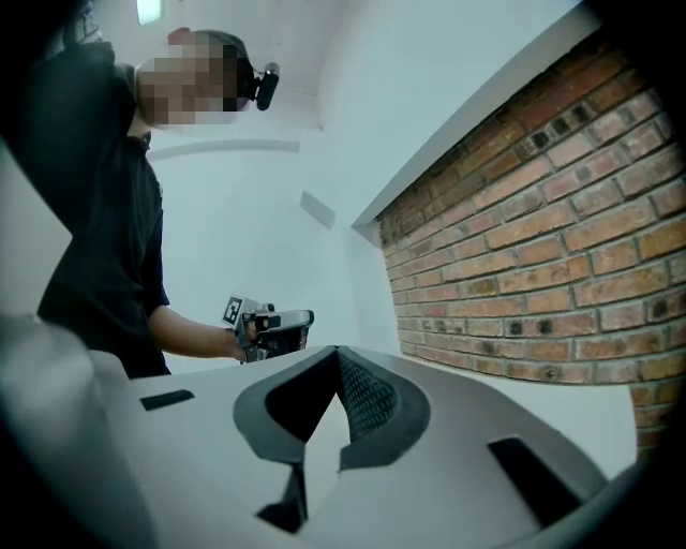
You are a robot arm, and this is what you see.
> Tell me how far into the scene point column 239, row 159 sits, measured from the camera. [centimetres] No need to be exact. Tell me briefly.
About 88 centimetres.
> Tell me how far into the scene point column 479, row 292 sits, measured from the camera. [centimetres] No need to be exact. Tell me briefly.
About 38 centimetres.
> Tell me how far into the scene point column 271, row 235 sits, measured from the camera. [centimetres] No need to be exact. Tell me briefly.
About 84 centimetres.
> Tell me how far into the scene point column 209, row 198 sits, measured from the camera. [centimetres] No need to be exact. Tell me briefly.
About 77 centimetres.
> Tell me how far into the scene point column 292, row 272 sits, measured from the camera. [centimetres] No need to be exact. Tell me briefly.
About 83 centimetres.
